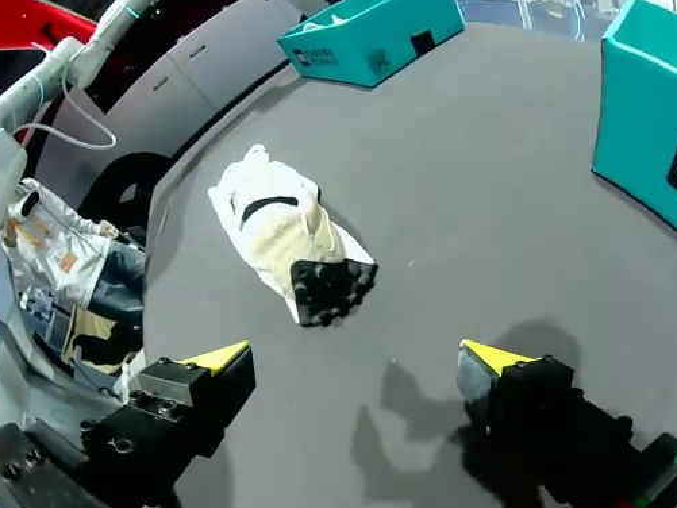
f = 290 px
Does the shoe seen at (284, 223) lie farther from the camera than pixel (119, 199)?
no
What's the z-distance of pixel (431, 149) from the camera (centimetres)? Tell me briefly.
Pixel (431, 149) appears at a camera distance of 31.3cm.
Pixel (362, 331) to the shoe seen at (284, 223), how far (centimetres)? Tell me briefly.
The distance separating pixel (362, 331) and the shoe seen at (284, 223) is roughly 11.5cm.
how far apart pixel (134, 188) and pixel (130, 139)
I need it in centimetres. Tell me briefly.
In the real scene, pixel (134, 188) and pixel (130, 139) are separated by 46.1cm, point to point.
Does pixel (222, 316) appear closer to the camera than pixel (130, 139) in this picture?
yes
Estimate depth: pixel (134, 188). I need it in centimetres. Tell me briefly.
From the viewpoint of this photo, pixel (134, 188) is 212.9cm away.
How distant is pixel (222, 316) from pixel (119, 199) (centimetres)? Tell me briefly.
Pixel (222, 316) lies at a distance from pixel (119, 199) of about 266.9cm.
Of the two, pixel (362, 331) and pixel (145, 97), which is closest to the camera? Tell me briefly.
In the depth comparison of pixel (362, 331) and pixel (145, 97), the closer one is pixel (362, 331).
